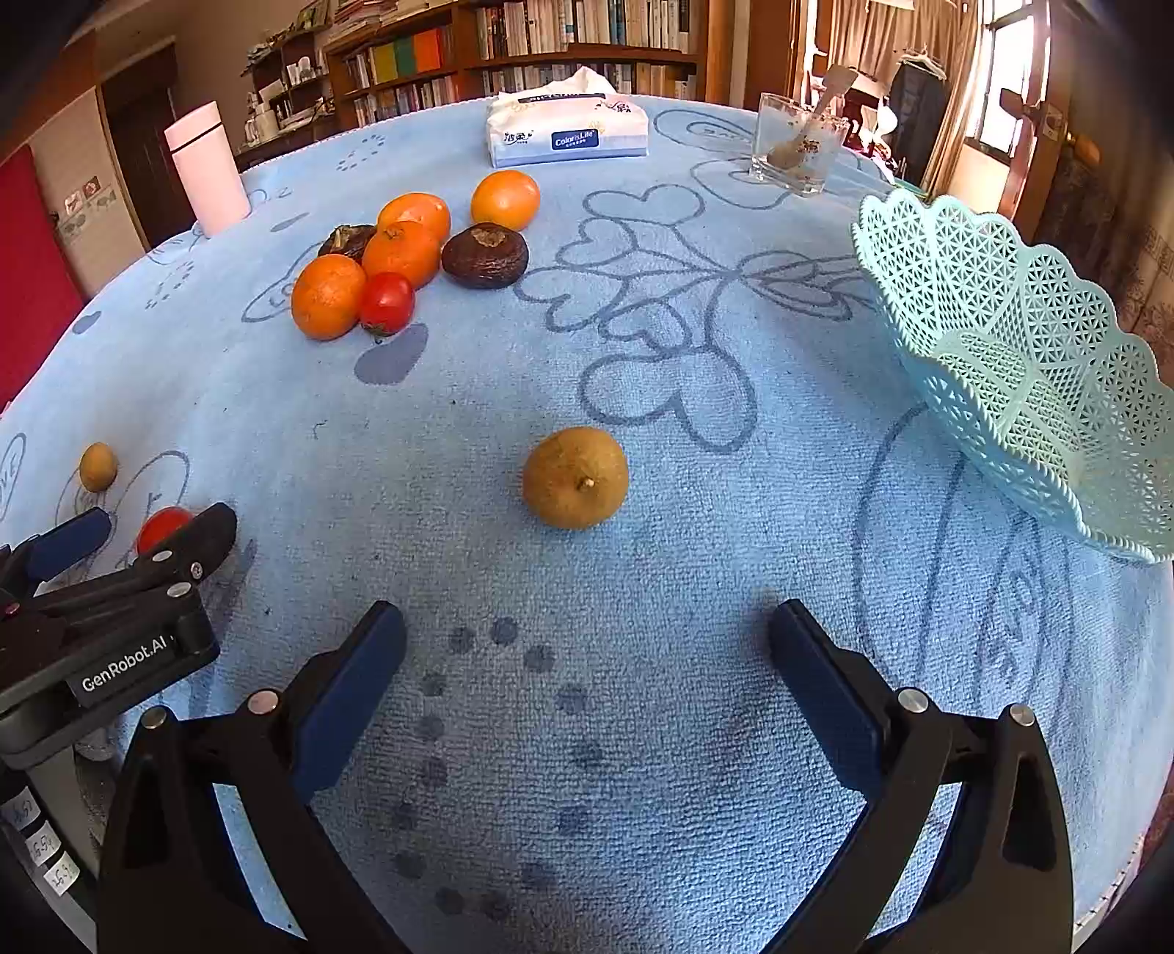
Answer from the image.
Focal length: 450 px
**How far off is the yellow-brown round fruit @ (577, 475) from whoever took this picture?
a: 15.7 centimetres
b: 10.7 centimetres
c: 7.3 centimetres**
b: 10.7 centimetres

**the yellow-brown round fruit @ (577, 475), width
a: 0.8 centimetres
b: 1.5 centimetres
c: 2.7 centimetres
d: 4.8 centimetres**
c: 2.7 centimetres

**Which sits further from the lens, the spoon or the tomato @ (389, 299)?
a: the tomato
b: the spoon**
b: the spoon

